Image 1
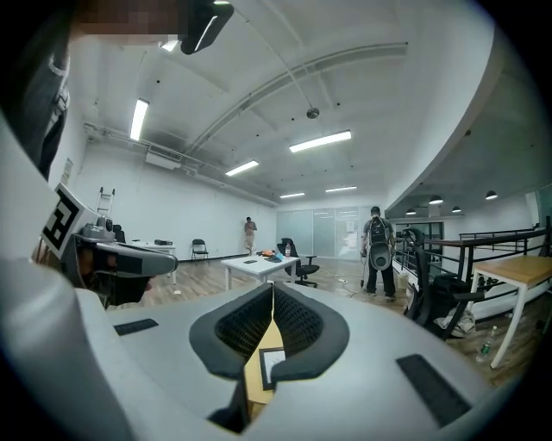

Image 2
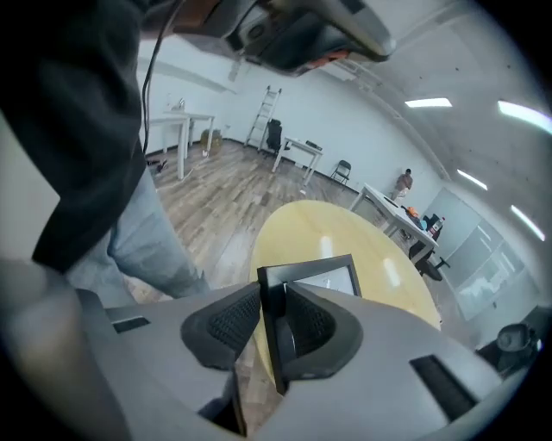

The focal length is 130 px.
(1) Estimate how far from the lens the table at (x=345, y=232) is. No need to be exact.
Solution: 0.4 meters.
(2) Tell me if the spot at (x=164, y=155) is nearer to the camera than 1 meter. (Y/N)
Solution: N.
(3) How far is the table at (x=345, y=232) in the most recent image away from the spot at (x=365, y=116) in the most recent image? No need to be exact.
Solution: 4.7 meters.
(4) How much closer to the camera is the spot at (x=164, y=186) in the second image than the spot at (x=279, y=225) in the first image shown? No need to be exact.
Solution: 6.2 meters.
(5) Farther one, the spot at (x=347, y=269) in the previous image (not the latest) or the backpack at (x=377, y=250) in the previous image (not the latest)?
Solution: The spot at (x=347, y=269) in the previous image (not the latest).
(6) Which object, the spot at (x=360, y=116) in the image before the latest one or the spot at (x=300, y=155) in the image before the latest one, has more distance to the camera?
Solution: The spot at (x=300, y=155) in the image before the latest one.
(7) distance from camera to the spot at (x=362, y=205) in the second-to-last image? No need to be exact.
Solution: 5.2 meters.
